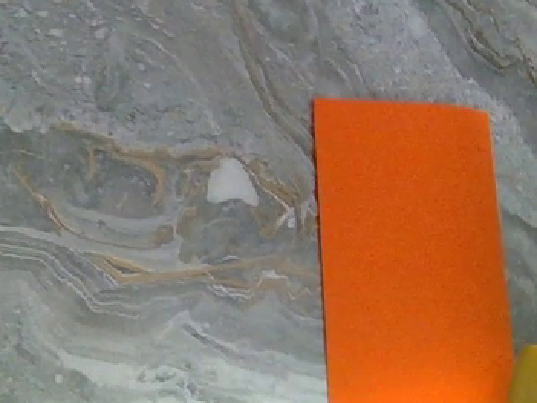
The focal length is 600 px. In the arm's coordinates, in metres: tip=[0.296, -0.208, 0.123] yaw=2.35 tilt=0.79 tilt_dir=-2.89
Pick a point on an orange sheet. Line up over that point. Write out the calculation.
Orange sheet: at (419, 340)
Going straight down, the gripper lands at: (47, 335)
Gap right in the image ≈ 0.155 m
Gap up in the image ≈ -0.007 m
Image right, in the arm's axes = (cos(yaw), sin(yaw)) = (cos(2.35), sin(2.35)) = (-0.703, 0.711)
Image up, in the arm's axes = (-sin(yaw), cos(yaw)) = (-0.711, -0.703)
Move = gap right × image right + gap up × image up = 0.155 × (-0.703, 0.711) + (-0.007) × (-0.711, -0.703) = (-0.104, 0.115) m
Target = tip + move = (0.296, -0.208) + (-0.104, 0.115) = (0.192, -0.093) m
Length of the move = √((-0.104)² + 0.115²) = 0.155 m
Lined up already (within 0.02 m)? 0.155 ≥ 0.02, so no
